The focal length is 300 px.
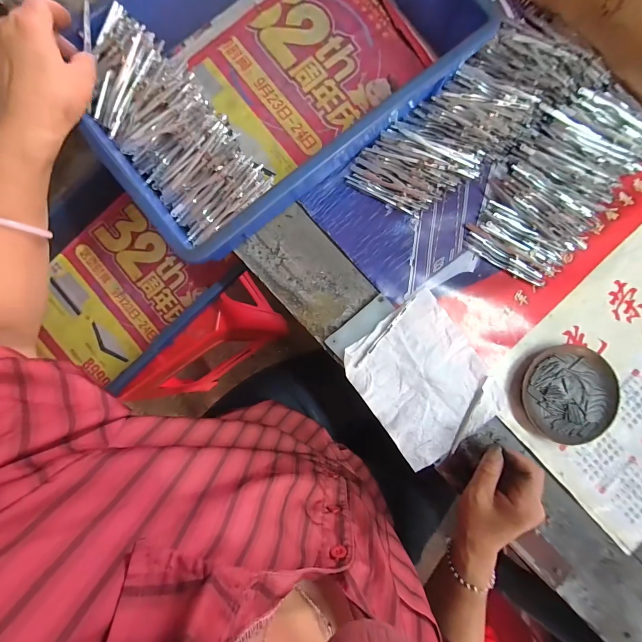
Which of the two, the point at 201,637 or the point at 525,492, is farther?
the point at 525,492

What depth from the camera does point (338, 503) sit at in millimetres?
311

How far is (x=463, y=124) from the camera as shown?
383 mm

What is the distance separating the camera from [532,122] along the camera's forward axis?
1.288 feet

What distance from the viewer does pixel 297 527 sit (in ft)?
0.814

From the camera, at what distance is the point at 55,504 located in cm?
16.5

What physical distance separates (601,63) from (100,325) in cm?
86.4

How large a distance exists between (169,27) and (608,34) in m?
0.549

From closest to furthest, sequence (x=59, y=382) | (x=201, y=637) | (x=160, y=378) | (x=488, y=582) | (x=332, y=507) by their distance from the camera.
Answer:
(x=201, y=637)
(x=59, y=382)
(x=332, y=507)
(x=488, y=582)
(x=160, y=378)

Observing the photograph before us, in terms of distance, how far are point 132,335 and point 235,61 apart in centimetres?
45.9

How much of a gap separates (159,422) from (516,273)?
0.440 metres

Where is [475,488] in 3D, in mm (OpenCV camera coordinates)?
(166, 180, 327)

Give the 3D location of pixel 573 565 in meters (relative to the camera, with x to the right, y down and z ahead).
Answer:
(0.308, 0.298, 0.371)

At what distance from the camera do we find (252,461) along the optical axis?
285mm

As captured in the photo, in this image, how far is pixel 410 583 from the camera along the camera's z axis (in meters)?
0.285

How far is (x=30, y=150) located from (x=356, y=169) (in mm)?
325

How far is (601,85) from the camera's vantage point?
40.4cm

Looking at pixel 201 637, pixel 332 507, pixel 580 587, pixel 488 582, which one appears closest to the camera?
pixel 201 637

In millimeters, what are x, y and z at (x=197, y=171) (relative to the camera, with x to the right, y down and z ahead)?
(-137, -166, 337)

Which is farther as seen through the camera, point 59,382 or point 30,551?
point 59,382

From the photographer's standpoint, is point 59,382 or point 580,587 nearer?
point 59,382

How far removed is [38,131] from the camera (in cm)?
25.7

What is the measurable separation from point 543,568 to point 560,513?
68 millimetres
